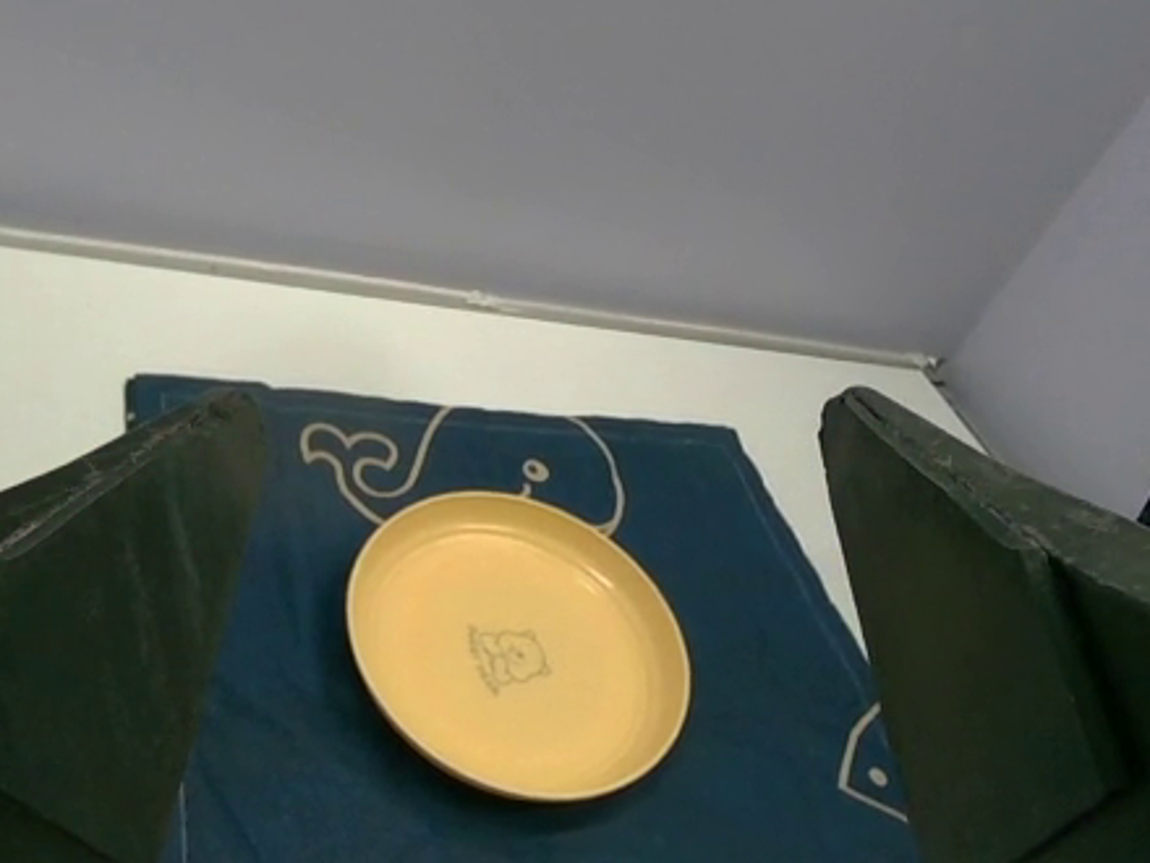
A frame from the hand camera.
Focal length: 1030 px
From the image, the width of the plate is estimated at one hundred ninety-seven millimetres.
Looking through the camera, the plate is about five hundred seventy-eight millimetres away.
